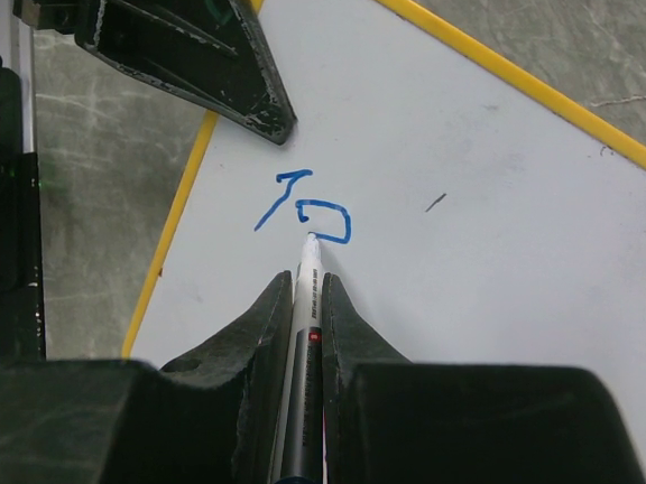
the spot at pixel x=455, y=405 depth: 3 centimeters
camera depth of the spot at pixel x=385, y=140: 18 centimeters
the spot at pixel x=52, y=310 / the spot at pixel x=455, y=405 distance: 40 centimeters
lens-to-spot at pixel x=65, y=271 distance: 36 centimeters
